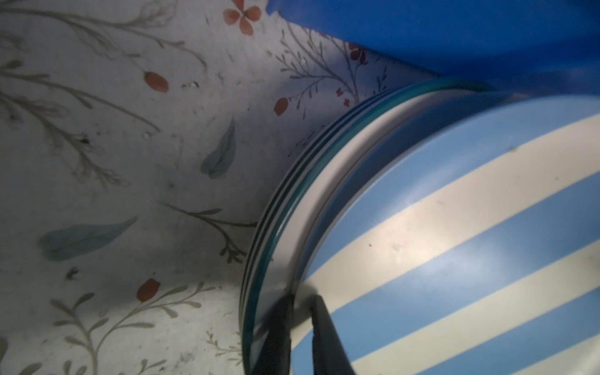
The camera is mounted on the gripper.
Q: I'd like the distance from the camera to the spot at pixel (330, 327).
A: 2.9 inches
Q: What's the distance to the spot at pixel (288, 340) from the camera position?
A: 2.8 inches
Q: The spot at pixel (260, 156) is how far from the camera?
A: 4.0 inches
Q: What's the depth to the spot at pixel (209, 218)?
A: 3.9 inches
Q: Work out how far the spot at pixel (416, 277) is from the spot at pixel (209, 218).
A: 3.8 inches
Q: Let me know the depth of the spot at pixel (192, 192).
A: 3.7 inches
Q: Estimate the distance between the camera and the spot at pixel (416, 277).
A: 3.7 inches
